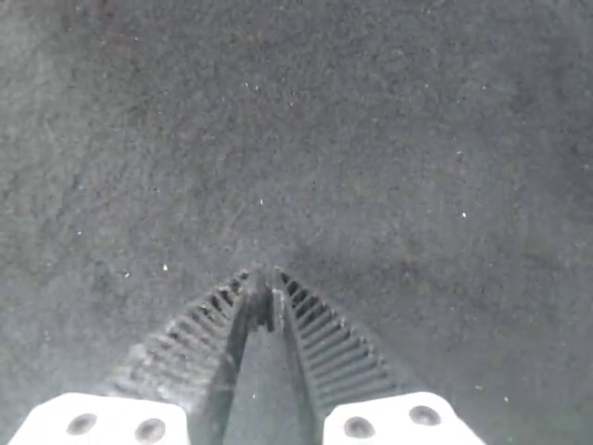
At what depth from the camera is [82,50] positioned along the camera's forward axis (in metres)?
0.148

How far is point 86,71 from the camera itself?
147 mm

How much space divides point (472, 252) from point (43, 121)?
0.152 meters

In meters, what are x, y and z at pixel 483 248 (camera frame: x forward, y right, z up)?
(0.138, 0.063, -0.011)

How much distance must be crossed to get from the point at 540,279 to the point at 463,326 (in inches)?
1.22

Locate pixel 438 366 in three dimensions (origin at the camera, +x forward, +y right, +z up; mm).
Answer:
(129, 45, -46)

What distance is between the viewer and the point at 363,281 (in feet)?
0.452

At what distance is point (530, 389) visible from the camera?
0.418 ft

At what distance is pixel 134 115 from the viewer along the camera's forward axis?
14.5 cm

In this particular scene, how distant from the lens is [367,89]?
14.5 centimetres

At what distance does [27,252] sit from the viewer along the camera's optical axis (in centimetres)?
14.1

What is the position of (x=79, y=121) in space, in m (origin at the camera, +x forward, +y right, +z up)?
(0.146, -0.073, 0.033)

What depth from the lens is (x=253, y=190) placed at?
14.2 cm

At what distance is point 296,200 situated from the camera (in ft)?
0.463

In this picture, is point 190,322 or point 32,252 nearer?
point 190,322

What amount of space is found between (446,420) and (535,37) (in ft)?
0.435

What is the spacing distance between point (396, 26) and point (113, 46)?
99mm

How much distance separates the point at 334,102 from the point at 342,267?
0.185 ft

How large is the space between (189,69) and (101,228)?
6.2 cm

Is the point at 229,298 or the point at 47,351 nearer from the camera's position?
the point at 229,298

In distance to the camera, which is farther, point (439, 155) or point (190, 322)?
point (439, 155)
